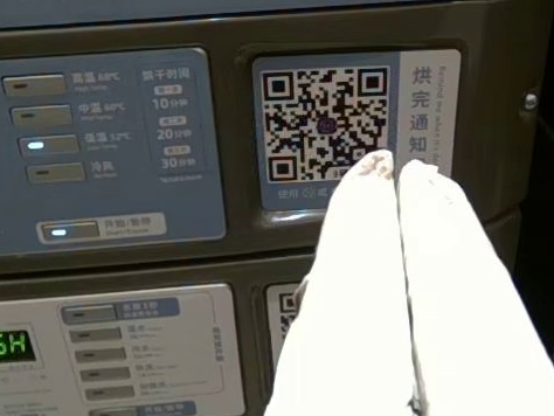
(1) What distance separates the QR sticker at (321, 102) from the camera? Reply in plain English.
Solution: Estimated at 37.5 cm.
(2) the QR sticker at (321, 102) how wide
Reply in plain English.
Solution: Around 6.2 cm, I'd say.
